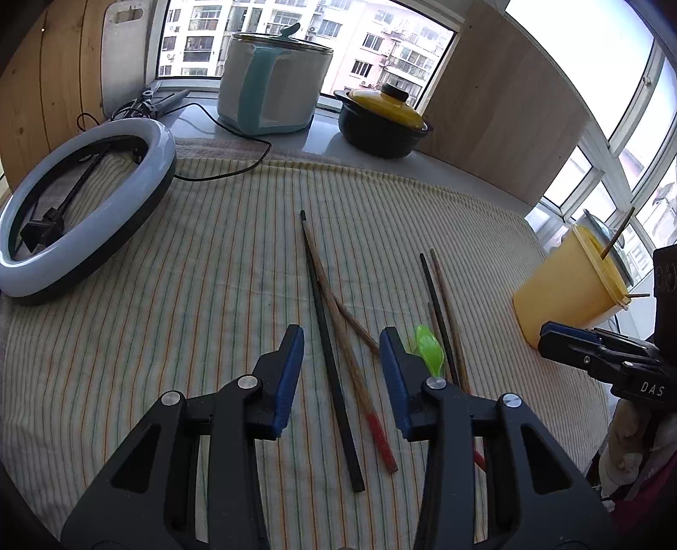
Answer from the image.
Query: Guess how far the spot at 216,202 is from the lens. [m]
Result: 0.229 m
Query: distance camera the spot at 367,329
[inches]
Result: 8.0 in
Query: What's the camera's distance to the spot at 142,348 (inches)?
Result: 5.1 in
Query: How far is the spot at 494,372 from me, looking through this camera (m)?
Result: 0.217 m
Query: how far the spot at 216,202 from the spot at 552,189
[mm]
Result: 1210 mm
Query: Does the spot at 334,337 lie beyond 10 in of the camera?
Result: nope
